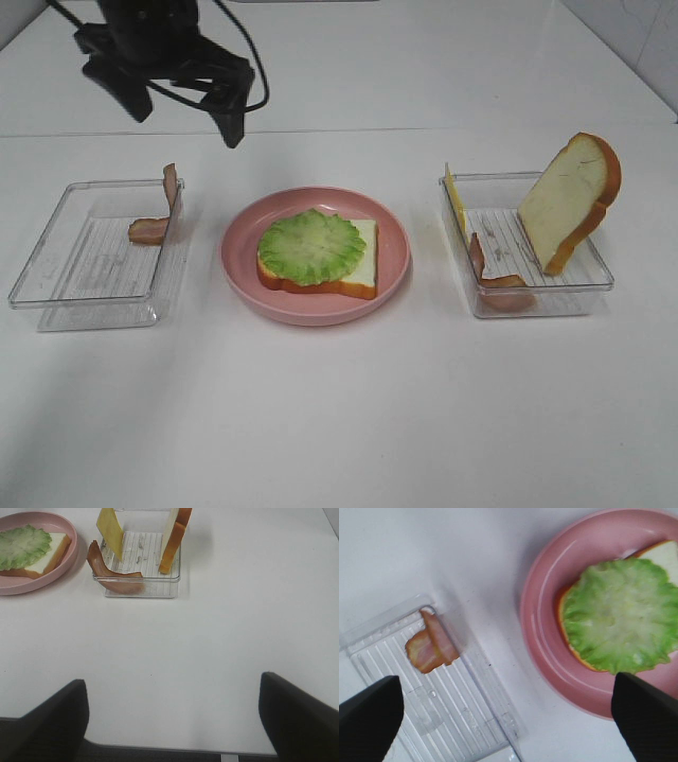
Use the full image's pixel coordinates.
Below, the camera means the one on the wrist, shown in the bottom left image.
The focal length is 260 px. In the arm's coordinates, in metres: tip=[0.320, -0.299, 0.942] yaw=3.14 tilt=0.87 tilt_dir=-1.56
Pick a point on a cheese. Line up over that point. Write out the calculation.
Cheese: at (110, 530)
Spot straight below the gripper: (167, 741)
Error right in the picture ≈ -0.098 m
Error up in the picture ≈ 0.338 m
Picture right, in the arm's axes = (cos(yaw), sin(yaw)) = (cos(3.14), sin(3.14)) = (-1.000, 0.002)
Picture up, in the arm's axes = (-sin(yaw), cos(yaw)) = (-0.002, -1.000)
Move = error right × picture right + error up × picture up = -0.098 × (-1.000, 0.002) + 0.338 × (-0.002, -1.000) = (0.097, -0.338) m
Target = tip + move = (0.320, -0.299) + (0.097, -0.338) = (0.417, -0.637) m
Length of the move = √(0.097² + (-0.338)²) = 0.352 m
Lined up to begin with (within 0.02 m)? 0.352 ≥ 0.02, so no
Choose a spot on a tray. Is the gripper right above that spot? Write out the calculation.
Tray: at (141, 594)
Spot straight below the gripper: (167, 741)
Error right in the picture ≈ -0.041 m
Error up in the picture ≈ 0.220 m
Picture right, in the arm's axes = (cos(yaw), sin(yaw)) = (cos(3.14), sin(3.14)) = (-1.000, 0.002)
Picture up, in the arm's axes = (-sin(yaw), cos(yaw)) = (-0.002, -1.000)
Move = error right × picture right + error up × picture up = -0.041 × (-1.000, 0.002) + 0.220 × (-0.002, -1.000) = (0.041, -0.220) m
Target = tip + move = (0.320, -0.299) + (0.041, -0.220) = (0.361, -0.519) m
Length of the move = √(0.041² + (-0.220)²) = 0.224 m
Lined up (within 0.02 m)? 0.224 ≥ 0.02, so no
